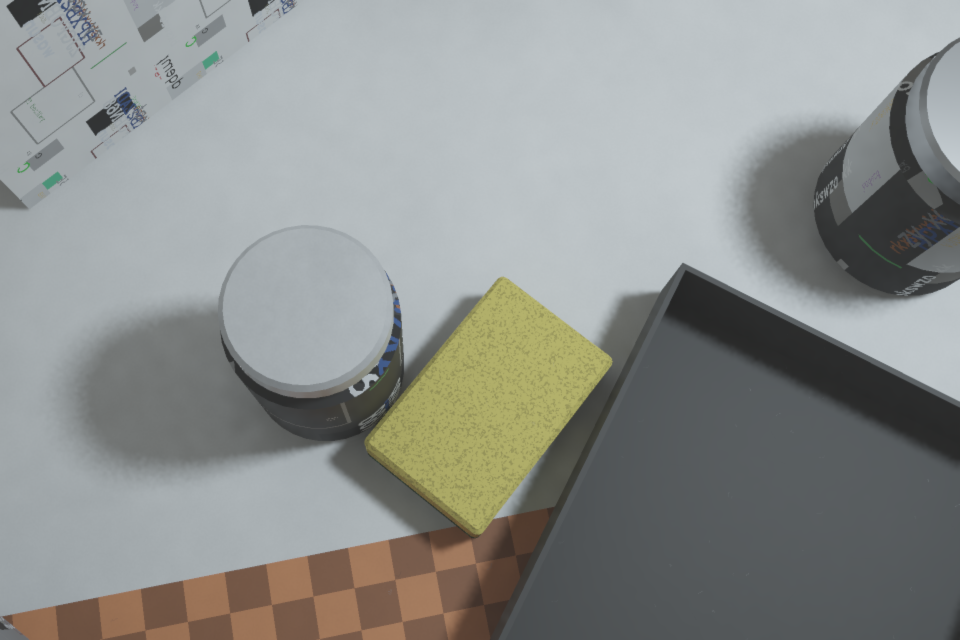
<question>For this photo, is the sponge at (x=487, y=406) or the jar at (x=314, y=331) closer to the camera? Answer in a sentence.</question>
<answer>Between the jar at (x=314, y=331) and the sponge at (x=487, y=406), the nearer to the camera turns out to be the jar.</answer>
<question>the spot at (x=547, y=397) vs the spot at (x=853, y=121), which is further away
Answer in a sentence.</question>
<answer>Ranking the spot at (x=547, y=397) and the spot at (x=853, y=121) by depth, the farther comes out as the spot at (x=853, y=121).</answer>
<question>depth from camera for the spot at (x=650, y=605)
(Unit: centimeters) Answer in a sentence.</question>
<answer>The spot at (x=650, y=605) is at a depth of 42.8 centimeters.</answer>
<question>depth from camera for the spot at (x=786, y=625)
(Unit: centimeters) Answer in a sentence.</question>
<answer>From the viewpoint of this photo, the spot at (x=786, y=625) is 42.9 centimeters away.</answer>
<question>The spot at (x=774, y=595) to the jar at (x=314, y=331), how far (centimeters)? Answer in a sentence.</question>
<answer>The vector from the spot at (x=774, y=595) to the jar at (x=314, y=331) has a length of 22.3 centimeters.</answer>
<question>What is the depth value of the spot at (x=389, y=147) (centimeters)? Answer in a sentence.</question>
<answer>Measured from the camera, the spot at (x=389, y=147) is 47.9 centimeters away.</answer>
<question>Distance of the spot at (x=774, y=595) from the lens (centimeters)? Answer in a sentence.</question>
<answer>In this image, the depth of the spot at (x=774, y=595) is roughly 43.2 centimeters.</answer>
